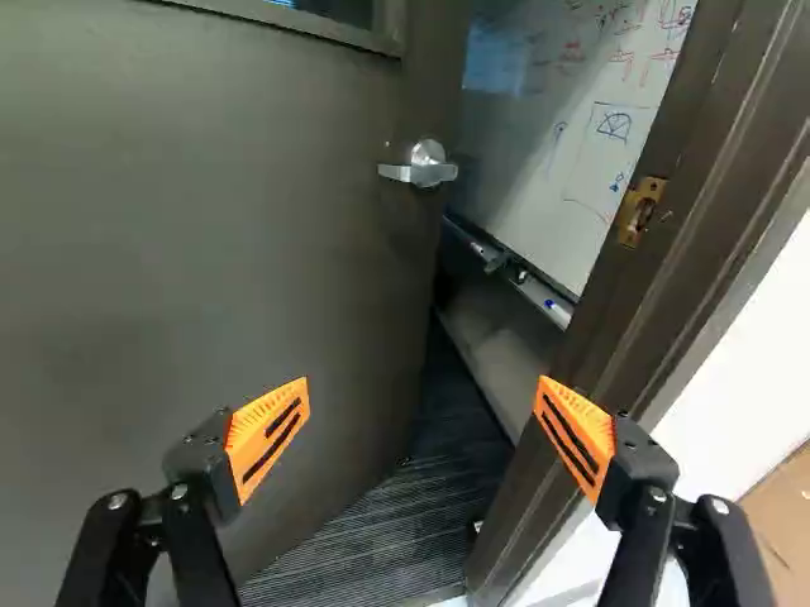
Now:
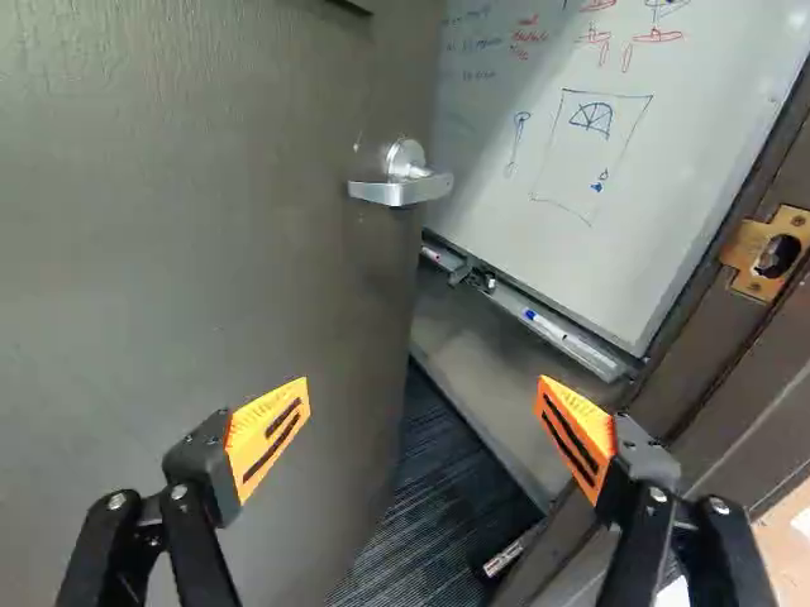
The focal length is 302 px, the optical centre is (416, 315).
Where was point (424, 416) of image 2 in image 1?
[452, 397]
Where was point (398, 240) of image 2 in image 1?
[421, 216]
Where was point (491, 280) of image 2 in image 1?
[522, 272]
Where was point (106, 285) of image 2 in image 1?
[239, 200]
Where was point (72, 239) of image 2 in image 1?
[229, 174]
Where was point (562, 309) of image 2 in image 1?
[577, 299]
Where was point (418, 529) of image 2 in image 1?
[428, 484]
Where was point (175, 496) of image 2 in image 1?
on the gripper
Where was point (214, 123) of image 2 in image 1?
[299, 125]
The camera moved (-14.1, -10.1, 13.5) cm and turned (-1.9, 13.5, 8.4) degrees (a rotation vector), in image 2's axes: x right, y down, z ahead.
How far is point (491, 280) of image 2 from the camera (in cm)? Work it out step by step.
Same point in image 1: (522, 272)
Lens distortion: small
With the camera's turn undone = (522, 272) rotated by (1.9, -13.5, -8.4) degrees = (440, 255)
Parallax in x = 440 - 491 = -51 px
Pixels from centre = 440 - 416 = 24 px
Depth = (focal length * move right - pixels from centre * move ahead) / parallax = (302 * (-14.1) - 24 * 13.5) / (-51) = (-4258.2 - 324) / (-51) = -4582.2 / (-51) = 89.8 cm
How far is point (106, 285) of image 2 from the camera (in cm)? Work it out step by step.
Same point in image 1: (239, 200)
Lens distortion: small
With the camera's turn undone = (239, 200) rotated by (1.9, -13.5, -8.4) degrees = (101, 202)
Parallax in y = 202 - 285 = -83 px
Pixels from centre = 202 - 315 = -113 px
Depth = (focal length * move down - pixels from centre * move ahead) / parallax = (302 * (-10.1) - (-113) * 13.5) / (-83) = (-3050.2 - (-1525.5)) / (-83) = -1524.7 / (-83) = 18.4 cm
